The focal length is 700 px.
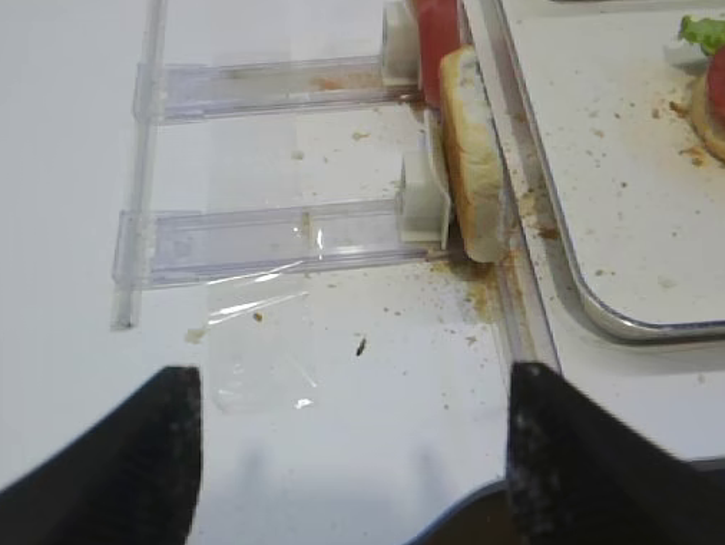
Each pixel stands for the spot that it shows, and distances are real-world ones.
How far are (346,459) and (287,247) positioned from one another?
103 millimetres

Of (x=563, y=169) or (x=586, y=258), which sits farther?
(x=563, y=169)

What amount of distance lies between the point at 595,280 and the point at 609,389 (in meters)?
0.050

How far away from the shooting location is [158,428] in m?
0.098

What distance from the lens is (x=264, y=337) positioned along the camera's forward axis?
0.995 ft

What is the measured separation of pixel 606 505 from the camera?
0.081 metres

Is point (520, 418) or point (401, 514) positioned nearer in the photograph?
point (520, 418)

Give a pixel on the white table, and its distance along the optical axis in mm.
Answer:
(20,155), 358 mm

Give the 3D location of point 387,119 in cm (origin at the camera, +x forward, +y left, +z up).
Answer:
(37.0, -1.3, 8.1)

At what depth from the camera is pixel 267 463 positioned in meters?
0.275

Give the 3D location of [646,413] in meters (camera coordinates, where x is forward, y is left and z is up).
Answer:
(0.285, -0.113, -0.056)

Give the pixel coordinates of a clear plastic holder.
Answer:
[278,241]

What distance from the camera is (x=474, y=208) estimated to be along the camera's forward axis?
0.864ft

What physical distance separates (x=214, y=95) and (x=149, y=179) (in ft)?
0.211

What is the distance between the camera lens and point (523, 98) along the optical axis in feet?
1.139

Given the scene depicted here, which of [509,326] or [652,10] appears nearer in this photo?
[509,326]

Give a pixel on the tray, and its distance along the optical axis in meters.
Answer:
[606, 316], 0.298 meters

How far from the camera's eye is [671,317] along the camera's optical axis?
30.5cm

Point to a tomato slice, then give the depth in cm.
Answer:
(433,5), 31.8 cm

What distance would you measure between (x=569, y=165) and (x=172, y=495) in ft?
0.950

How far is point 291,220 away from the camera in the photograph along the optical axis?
0.335 m
